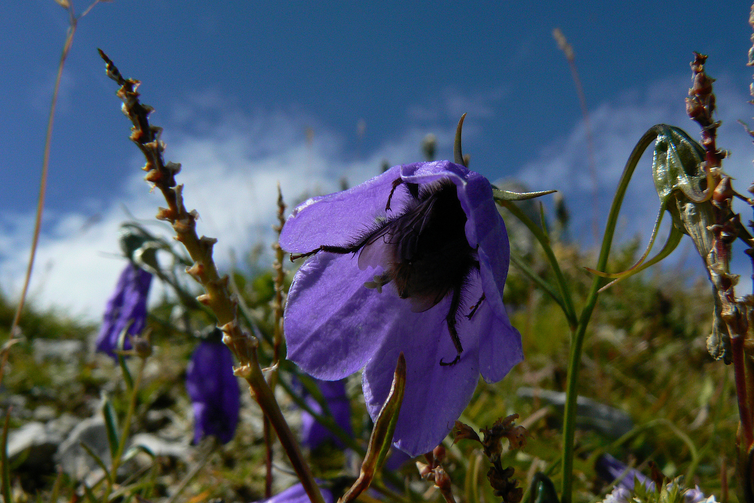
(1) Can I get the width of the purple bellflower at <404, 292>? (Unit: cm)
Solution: Around 2.5cm
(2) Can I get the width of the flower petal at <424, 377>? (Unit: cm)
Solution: Around 1.2cm
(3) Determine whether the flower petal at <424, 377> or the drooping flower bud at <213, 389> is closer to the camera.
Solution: The flower petal
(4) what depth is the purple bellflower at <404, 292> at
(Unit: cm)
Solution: Around 7.3cm
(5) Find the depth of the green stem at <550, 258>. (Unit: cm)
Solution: Around 7.2cm
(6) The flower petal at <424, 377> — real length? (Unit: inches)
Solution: Around 0.7in
